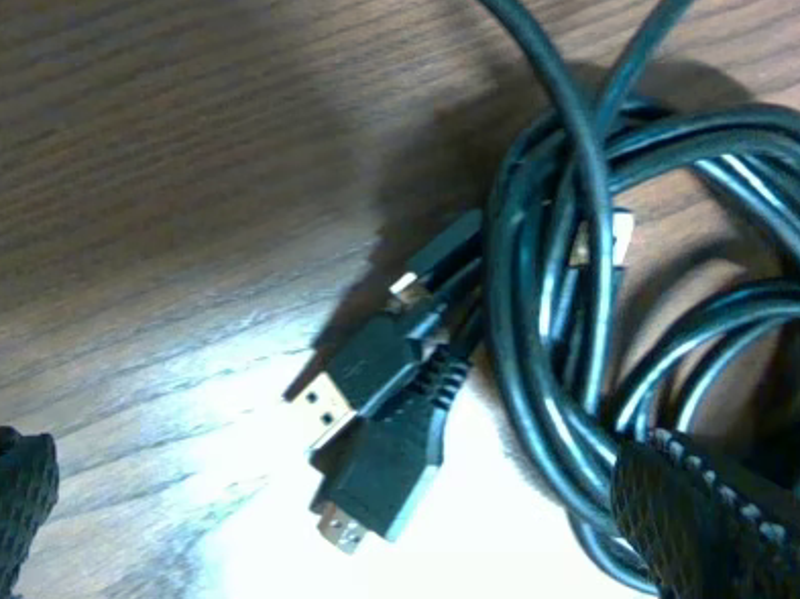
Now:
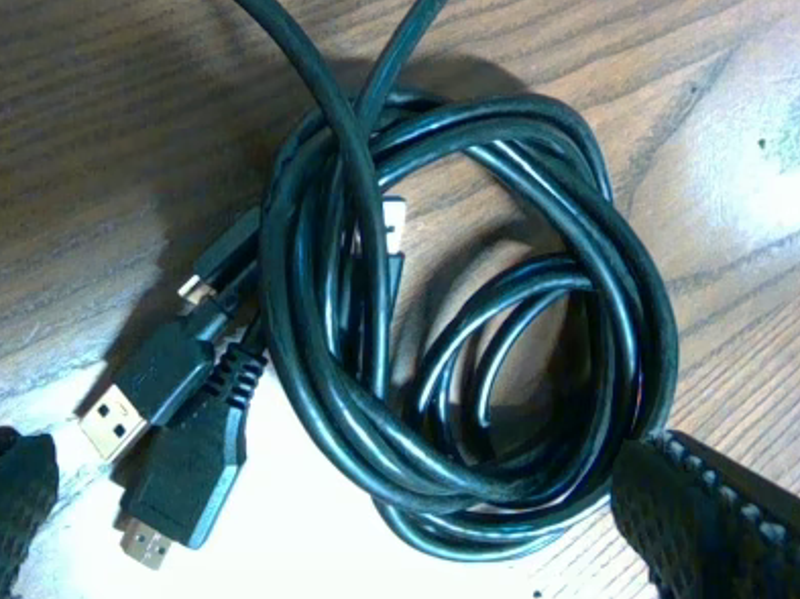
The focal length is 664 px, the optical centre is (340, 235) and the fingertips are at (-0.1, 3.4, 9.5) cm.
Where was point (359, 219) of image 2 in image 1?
[586, 226]
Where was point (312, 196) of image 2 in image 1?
[540, 201]
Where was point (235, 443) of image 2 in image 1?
[436, 443]
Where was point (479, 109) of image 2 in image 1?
[713, 119]
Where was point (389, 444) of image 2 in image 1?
[596, 460]
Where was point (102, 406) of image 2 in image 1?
[311, 393]
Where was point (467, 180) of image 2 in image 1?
[681, 193]
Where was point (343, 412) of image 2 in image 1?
[554, 422]
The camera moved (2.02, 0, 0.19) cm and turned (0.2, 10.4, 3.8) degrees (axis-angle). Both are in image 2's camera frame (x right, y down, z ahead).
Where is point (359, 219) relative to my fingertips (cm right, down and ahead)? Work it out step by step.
Match in image 1: (586, 226)
Lens distortion: small
Corrected for the turn = (586, 226) rotated by (-0.2, -10.4, -3.8) degrees = (455, 217)
Shift in x = 455 - 359 = 96 px
Pixels from centre = 455 - 340 = 115 px
Depth = (focal length · move right - pixels from centre · move ahead) / shift = (664 · 2.02 - 115 · 0.19) / 96 = (1341.28 - 21.85) / 96 = 1319.43 / 96 = 13.7 cm
Right of the camera = (x - centre x) · depth / focal length = (359 - 340) · 13.7 / 664 = 0.4 cm
Down from the camera = (y - centre y) · depth / focal length = (219 - 235) · 13.7 / 664 = -0.3 cm
Offset = (right, down, depth) - fingertips = (0.4, -0.3, 13.7) - (-0.1, 3.4, 9.5) = (0.5, -3.7, 4.2) cm
Is that point where the fingertips would close? no
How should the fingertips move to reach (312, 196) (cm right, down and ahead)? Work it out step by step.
Match in image 1: (540, 201)
Lens distortion: small
Corrected for the turn = (540, 201) rotated by (-0.2, -10.4, -3.8) degrees = (412, 196)
Shift in x = 412 - 312 = 100 px
Pixels from centre = 412 - 340 = 72 px
Depth = (focal length · move right - pixels from centre · move ahead) / shift = (664 · 2.02 - 72 · 0.19) / 100 = (1341.28 - 13.68) / 100 = 1327.6 / 100 = 13.3 cm
Right of the camera = (x - centre x) · depth / focal length = (312 - 340) · 13.3 / 664 = -0.6 cm
Down from the camera = (y - centre y) · depth / focal length = (196 - 235) · 13.3 / 664 = -0.8 cm
Offset = (right, down, depth) - fingertips = (-0.6, -0.8, 13.3) - (-0.1, 3.4, 9.5) = (-0.5, -4.2, 3.8) cm
Is that point where the fingertips would close? no
